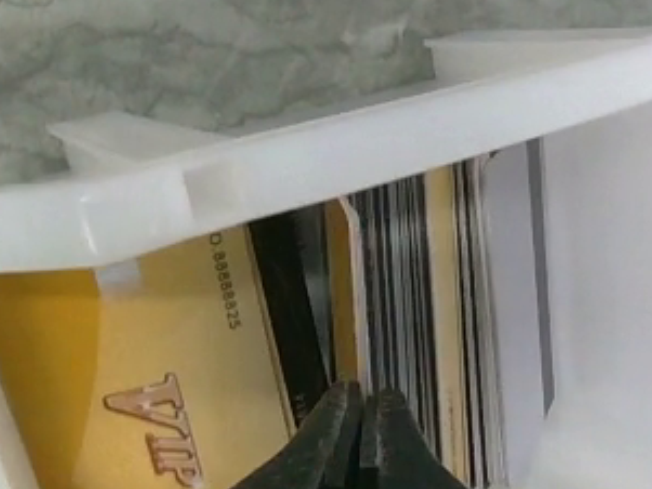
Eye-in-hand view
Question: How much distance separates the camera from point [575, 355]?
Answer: ~237 mm

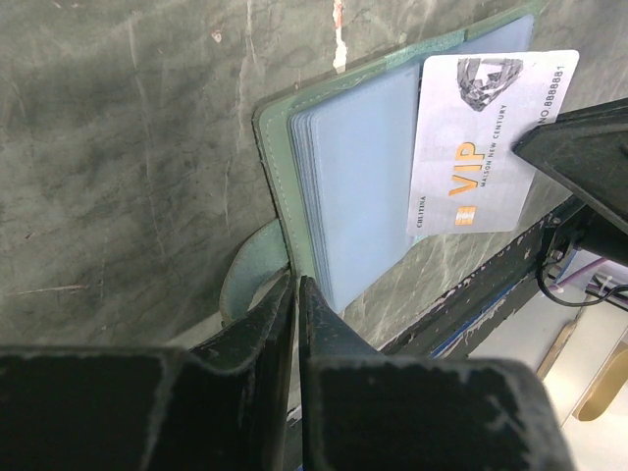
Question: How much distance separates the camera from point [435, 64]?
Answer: ~140 mm

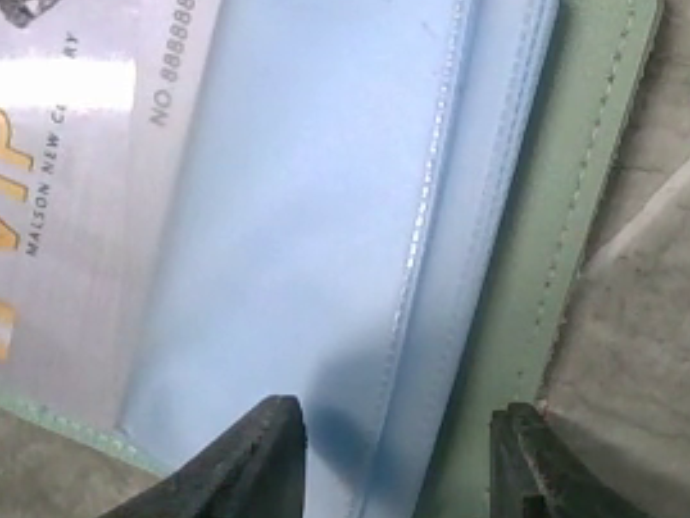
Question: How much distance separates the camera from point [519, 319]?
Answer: ~146 mm

